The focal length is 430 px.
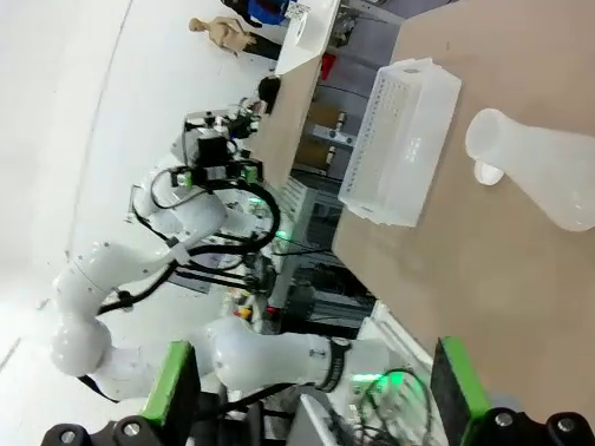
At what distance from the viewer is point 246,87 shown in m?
3.787

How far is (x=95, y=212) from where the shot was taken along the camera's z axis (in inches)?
150.34

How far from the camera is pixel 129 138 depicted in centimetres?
368.7

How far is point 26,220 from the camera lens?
366.4 cm

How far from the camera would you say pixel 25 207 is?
11.899 feet

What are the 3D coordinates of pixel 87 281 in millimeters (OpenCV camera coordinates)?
(-402, 111, 750)

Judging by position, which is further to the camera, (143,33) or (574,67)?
(143,33)

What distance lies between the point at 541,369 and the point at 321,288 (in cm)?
194.8

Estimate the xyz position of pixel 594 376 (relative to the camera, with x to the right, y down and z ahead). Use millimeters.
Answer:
(289, 149, 327)

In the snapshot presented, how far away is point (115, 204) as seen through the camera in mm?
3844

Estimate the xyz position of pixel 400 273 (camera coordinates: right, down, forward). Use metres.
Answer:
(0.180, 0.087, 0.729)

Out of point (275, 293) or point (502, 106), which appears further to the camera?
point (275, 293)

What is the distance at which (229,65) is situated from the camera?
3.680 meters

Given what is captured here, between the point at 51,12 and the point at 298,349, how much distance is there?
3927mm

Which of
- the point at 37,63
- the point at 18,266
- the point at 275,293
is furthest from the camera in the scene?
the point at 18,266

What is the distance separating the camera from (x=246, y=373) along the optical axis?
759 mm

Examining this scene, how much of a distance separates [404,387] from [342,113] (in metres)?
2.446

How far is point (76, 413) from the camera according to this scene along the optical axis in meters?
2.650

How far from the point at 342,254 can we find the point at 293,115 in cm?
104.8

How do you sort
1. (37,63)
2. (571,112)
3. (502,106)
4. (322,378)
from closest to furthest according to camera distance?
(571,112)
(502,106)
(322,378)
(37,63)

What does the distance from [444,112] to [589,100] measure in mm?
283

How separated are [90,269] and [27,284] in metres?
3.860
